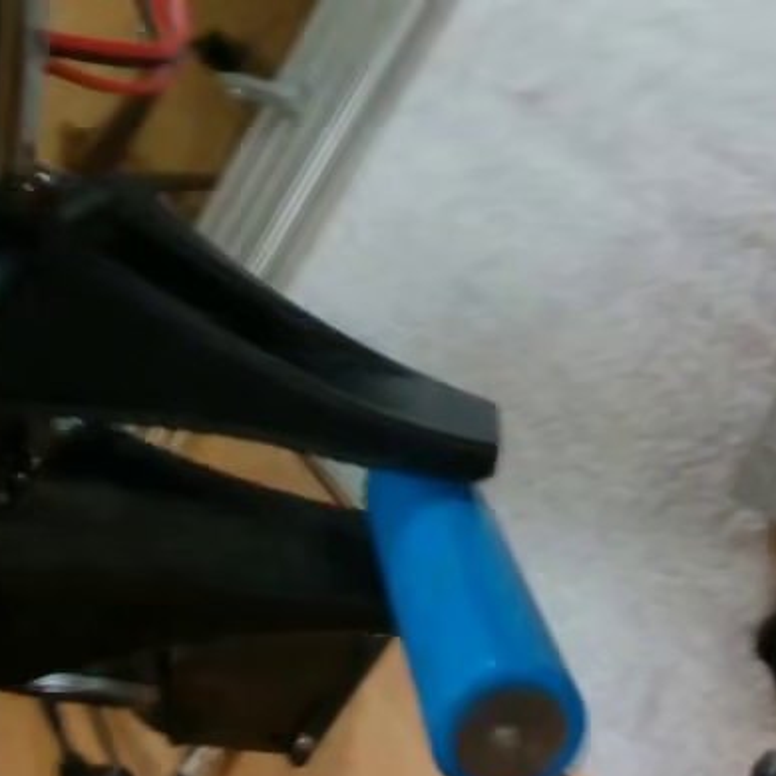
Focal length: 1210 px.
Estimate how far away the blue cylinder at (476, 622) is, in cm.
15.0
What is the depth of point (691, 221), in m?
0.48
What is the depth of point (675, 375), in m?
0.47
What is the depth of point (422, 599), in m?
0.15
